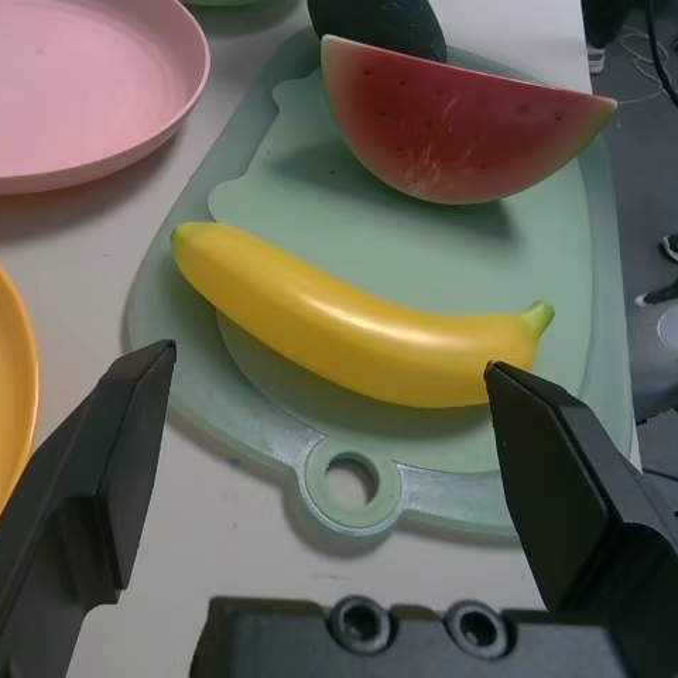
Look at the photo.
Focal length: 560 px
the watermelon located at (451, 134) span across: 6.3 centimeters
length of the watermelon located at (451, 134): 12.1 centimeters
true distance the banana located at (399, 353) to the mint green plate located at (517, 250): 12.6 centimeters
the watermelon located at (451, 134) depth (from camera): 27.3 centimeters
